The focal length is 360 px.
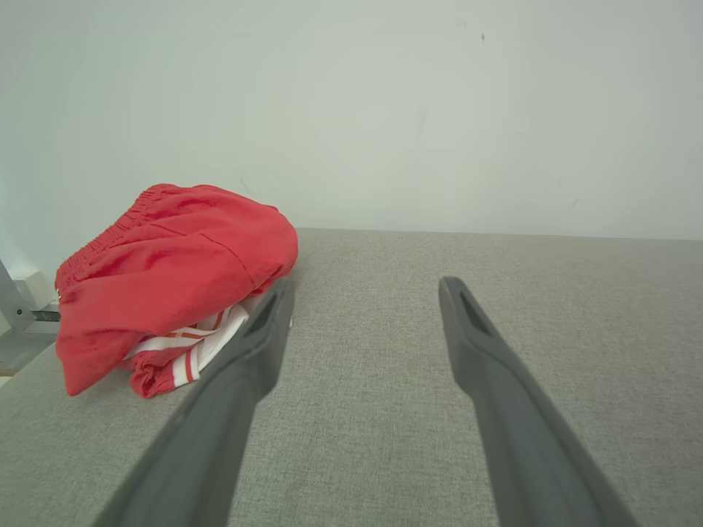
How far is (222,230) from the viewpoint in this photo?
290 mm

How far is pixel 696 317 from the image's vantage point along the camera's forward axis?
27.6 centimetres

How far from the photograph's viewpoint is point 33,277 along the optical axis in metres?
0.80

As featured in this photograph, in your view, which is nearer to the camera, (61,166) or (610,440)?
(610,440)

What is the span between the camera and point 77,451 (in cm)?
22.1

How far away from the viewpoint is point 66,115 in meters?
0.68

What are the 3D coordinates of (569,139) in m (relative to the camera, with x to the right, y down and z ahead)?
(0.350, -0.200, 0.556)

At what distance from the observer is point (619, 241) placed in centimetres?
42.4

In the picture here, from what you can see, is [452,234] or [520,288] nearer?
[520,288]

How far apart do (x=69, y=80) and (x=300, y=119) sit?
0.44m

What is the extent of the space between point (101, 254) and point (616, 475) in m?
0.40

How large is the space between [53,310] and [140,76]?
1.923ft

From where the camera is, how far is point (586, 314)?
289mm

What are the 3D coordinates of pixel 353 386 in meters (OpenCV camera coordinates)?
(0.001, 0.087, 0.244)

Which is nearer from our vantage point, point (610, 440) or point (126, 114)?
point (610, 440)

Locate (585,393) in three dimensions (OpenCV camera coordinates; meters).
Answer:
(0.155, 0.086, 0.222)

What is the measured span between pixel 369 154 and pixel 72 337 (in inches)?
19.74

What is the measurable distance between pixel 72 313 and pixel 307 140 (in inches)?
18.38

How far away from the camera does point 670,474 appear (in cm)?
17.6

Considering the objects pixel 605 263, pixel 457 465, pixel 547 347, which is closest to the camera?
pixel 457 465

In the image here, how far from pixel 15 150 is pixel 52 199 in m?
0.12

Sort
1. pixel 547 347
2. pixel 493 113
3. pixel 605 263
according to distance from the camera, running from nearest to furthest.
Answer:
pixel 547 347, pixel 605 263, pixel 493 113

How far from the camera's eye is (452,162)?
60.2 cm
